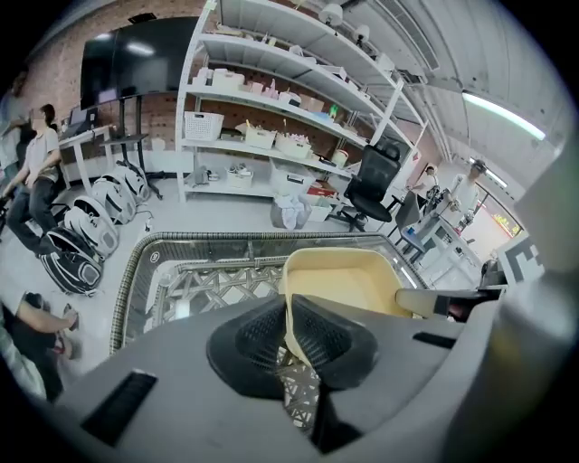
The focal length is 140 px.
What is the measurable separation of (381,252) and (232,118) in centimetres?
181.7

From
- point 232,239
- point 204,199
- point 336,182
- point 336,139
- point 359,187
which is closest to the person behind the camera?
point 232,239

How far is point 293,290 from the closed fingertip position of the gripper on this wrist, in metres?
0.025

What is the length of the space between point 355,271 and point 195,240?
0.229 metres

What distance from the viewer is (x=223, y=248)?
201 millimetres

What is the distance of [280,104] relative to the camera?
2.860 feet

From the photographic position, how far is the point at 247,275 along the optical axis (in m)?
0.189

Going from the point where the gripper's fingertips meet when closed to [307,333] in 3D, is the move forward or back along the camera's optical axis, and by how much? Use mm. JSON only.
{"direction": "back", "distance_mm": 32}

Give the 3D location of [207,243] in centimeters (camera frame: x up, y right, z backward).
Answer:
(-2.3, -12.1, -19.1)

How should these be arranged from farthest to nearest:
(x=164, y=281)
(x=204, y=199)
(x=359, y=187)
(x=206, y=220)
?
(x=359, y=187) → (x=204, y=199) → (x=206, y=220) → (x=164, y=281)

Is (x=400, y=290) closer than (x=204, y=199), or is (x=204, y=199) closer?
(x=400, y=290)

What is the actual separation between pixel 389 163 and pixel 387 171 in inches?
3.84

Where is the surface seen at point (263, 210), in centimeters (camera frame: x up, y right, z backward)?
(20.0, -24.3, -143.8)

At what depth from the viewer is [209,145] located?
0.909 m

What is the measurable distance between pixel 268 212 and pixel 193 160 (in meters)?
1.163

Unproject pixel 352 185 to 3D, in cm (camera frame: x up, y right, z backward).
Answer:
(45.8, 70.0, -133.1)

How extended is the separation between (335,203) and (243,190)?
1221 mm

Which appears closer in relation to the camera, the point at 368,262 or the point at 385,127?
the point at 368,262

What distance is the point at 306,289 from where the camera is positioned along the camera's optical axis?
0.446 feet

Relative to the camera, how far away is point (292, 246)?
252 millimetres

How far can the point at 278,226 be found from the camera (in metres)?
1.280

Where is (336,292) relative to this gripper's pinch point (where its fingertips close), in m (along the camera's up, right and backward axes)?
(-0.019, 0.048, -0.032)

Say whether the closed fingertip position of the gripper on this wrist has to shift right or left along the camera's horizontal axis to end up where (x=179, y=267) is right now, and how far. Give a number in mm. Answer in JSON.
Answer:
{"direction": "left", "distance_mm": 156}

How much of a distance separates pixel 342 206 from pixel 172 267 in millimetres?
2036

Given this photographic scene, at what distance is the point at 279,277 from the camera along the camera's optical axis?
20.2cm

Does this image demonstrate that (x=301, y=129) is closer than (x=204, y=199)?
No

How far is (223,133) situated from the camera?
1011 millimetres
